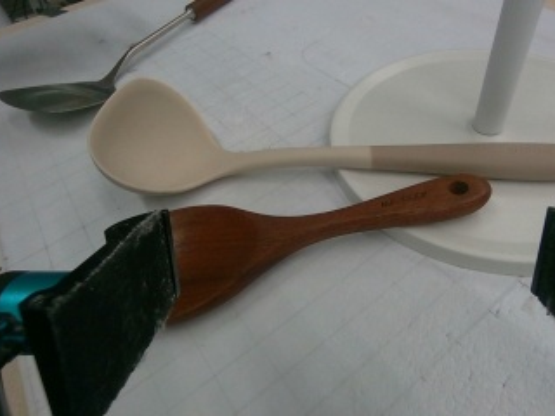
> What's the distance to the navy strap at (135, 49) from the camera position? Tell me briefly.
I can't answer that: there isn't a navy strap in the photo.
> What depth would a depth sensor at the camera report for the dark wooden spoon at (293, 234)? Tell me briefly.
The distance between the lens and the dark wooden spoon at (293, 234) is 19.4 cm.
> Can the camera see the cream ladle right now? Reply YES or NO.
YES
